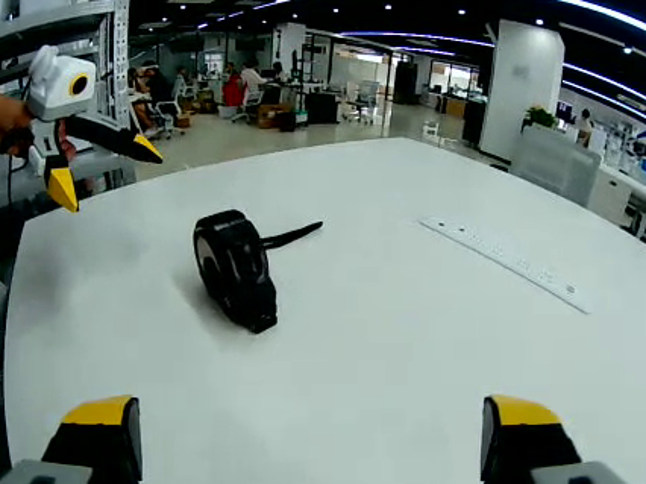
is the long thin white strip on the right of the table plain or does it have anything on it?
it has small dark markings along its length.
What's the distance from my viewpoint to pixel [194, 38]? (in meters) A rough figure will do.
5.3 m
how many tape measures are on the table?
there's just one tape measure on the table.
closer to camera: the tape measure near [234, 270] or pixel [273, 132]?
The tape measure near [234, 270]
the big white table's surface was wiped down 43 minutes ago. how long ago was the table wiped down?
it was wiped down 43 minutes ago.
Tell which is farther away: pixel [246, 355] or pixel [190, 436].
Pixel [246, 355]
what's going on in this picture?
a black tape measure and a thin white strip lie on a big white table, with gripper parts at the edges and a busy open office behind.
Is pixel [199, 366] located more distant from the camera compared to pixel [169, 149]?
Nope
